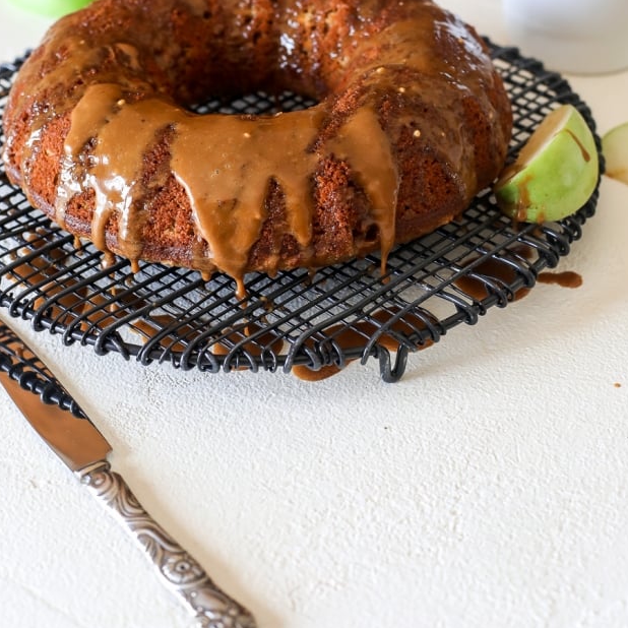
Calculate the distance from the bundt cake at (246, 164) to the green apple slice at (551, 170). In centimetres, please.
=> 13.7 cm
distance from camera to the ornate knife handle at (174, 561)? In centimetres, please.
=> 69.4 cm
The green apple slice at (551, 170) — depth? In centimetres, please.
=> 80.8 cm
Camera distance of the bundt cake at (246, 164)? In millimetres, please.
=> 764 mm
